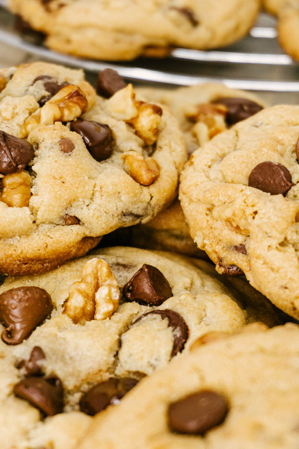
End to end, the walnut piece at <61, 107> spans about 2cm.
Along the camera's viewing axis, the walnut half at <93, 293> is 13cm out.
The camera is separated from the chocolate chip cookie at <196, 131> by 18cm.
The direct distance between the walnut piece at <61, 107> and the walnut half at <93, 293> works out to 4cm.
